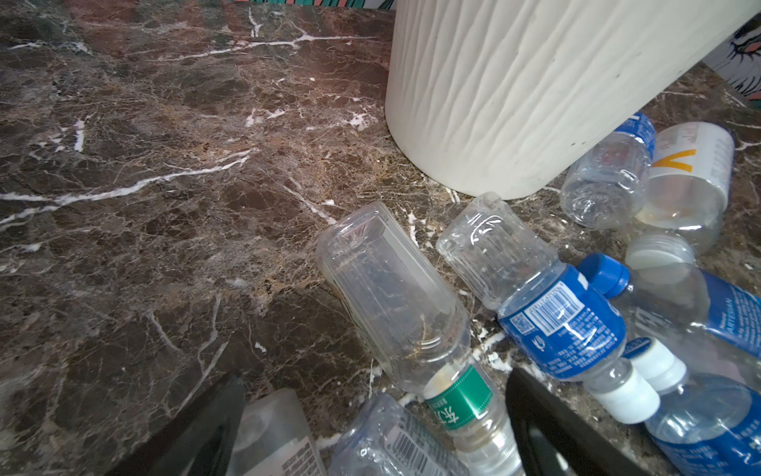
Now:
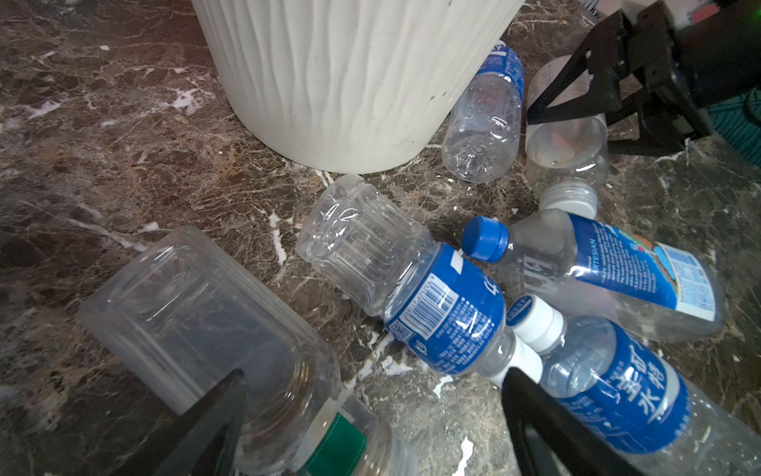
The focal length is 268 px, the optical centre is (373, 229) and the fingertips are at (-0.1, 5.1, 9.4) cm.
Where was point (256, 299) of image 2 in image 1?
[419, 265]
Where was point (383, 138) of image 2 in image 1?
[517, 170]
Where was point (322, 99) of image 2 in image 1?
[482, 132]
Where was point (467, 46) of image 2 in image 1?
[618, 108]
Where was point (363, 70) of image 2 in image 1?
[527, 115]
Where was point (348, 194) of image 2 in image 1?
[492, 205]
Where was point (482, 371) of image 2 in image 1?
[587, 386]
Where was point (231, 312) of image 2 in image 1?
[395, 271]
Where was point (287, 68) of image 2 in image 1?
[465, 107]
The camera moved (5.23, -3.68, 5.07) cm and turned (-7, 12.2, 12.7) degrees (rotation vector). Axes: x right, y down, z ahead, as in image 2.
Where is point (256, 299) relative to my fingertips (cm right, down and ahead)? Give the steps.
Match in image 1: (419, 265)
Lens distortion: small
Without the rotation = (419, 265) rotated by (7, -12.2, -12.7) degrees = (365, 227)
Shift in x = 365 - 256 = 109 px
Pixels from centre = 365 - 373 = -8 px
Depth = (focal length × move right - pixels from centre × move ahead) / shift = (268 × 5.23 - (-8) × 5.07) / 109 = (1401.64 - (-40.56)) / 109 = 1442.2 / 109 = 13.2 cm
Right of the camera ≈ -5.7 cm
Down from the camera ≈ 3.2 cm
From the fingertips = (right, down, depth) - fingertips = (-5.7, 3.2, 13.2) - (-0.1, 5.1, 9.4) = (-5.6, -1.9, 3.8) cm
If I closed now, would that point be between the fingertips? no
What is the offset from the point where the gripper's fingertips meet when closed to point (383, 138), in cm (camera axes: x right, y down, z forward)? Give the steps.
Match in image 1: (517, 170)
Lens distortion: small
Without the rotation = (517, 170) rotated by (7, -12.2, -12.7) degrees = (436, 118)
Shift in x = 436 - 383 = 53 px
Pixels from centre = 436 - 373 = 63 px
Depth = (focal length × move right - pixels from centre × move ahead) / shift = (268 × 5.23 - 63 × 5.07) / 53 = (1401.64 - 319.41) / 53 = 1082.23 / 53 = 20.4 cm
Right of the camera ≈ 0.8 cm
Down from the camera ≈ -6.5 cm
From the fingertips = (right, down, depth) - fingertips = (0.8, -6.5, 20.4) - (-0.1, 5.1, 9.4) = (0.9, -11.6, 11.0) cm
If I closed now, would that point be between the fingertips? no
